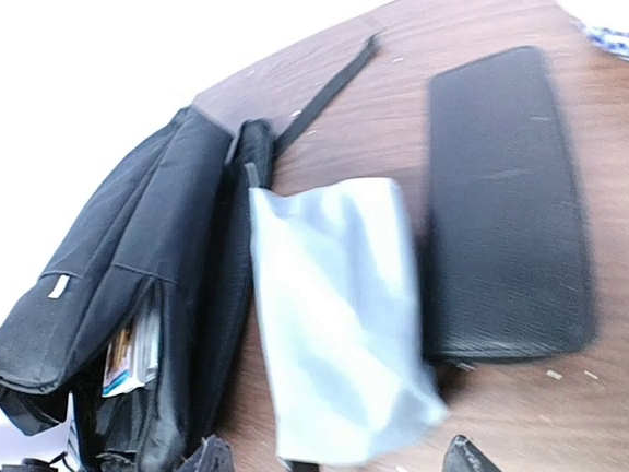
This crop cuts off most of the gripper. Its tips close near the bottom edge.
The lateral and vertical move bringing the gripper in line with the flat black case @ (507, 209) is 9.8 cm to the right and 3.6 cm up.
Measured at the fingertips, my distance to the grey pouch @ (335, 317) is 10.4 cm.
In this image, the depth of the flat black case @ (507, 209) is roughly 19.2 cm.
